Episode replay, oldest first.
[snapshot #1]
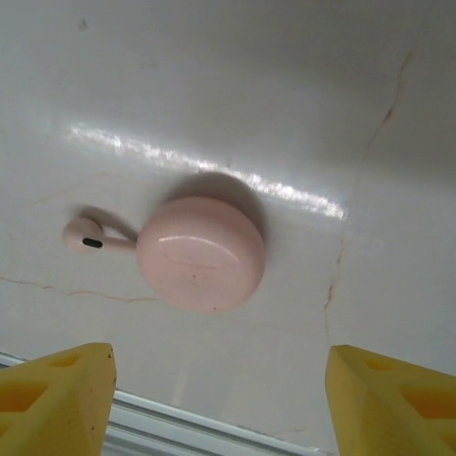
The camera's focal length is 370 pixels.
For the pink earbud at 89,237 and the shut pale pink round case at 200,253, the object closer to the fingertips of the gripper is the shut pale pink round case.
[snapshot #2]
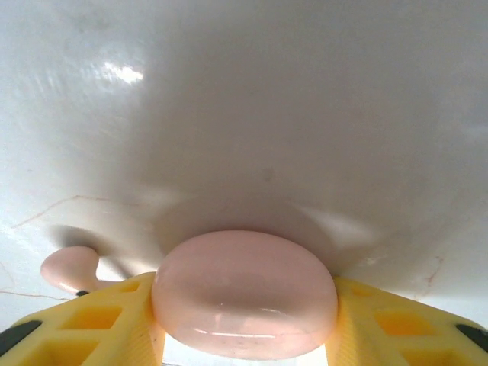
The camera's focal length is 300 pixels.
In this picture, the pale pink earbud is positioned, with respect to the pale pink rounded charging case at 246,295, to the left.
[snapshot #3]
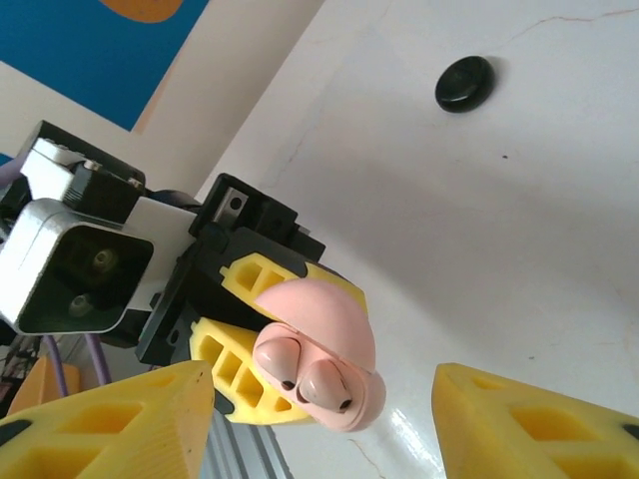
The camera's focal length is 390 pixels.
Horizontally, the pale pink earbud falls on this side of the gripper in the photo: left
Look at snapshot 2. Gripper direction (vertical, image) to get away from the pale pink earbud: down.
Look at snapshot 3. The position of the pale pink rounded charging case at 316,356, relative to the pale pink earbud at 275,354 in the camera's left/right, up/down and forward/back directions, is 0.5 inches right, 0.0 inches down and 0.1 inches back.
